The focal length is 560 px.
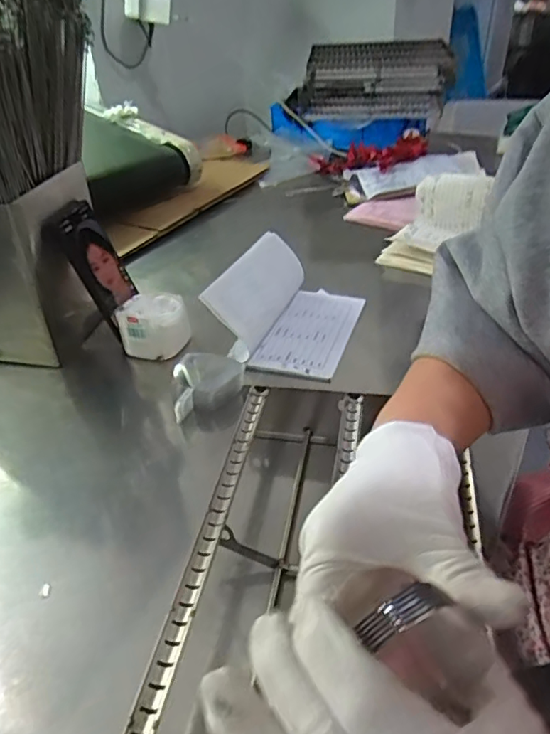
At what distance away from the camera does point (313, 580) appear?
0.23 metres

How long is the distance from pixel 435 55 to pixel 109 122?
0.75 metres

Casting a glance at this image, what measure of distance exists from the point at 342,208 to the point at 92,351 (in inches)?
23.68

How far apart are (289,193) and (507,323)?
873 mm

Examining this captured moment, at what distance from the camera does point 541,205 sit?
0.966 feet

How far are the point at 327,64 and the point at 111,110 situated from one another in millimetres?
525

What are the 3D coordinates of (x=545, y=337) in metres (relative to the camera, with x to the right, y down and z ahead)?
(0.156, -0.017, 0.320)

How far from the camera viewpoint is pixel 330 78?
1.32 meters

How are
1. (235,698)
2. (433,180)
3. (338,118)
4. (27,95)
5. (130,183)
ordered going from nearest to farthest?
(235,698)
(27,95)
(433,180)
(130,183)
(338,118)

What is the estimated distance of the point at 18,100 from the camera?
0.59 metres

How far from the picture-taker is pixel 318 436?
536 mm

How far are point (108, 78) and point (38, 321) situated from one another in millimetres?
945

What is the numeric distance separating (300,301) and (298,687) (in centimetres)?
57.7

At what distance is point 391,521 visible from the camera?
0.797 ft

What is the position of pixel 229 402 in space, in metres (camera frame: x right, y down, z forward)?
(-0.048, 0.039, 0.596)

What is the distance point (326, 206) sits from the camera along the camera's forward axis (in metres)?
1.11

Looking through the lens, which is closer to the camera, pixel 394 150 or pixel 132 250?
pixel 132 250

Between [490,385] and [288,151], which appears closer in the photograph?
[490,385]

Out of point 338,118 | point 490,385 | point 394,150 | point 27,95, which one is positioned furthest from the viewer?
point 338,118

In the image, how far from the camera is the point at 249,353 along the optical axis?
0.65 metres

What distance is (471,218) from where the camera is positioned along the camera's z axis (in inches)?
33.45

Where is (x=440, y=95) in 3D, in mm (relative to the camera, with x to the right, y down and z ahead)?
(400, -653, 1337)

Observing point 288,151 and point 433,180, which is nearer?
point 433,180
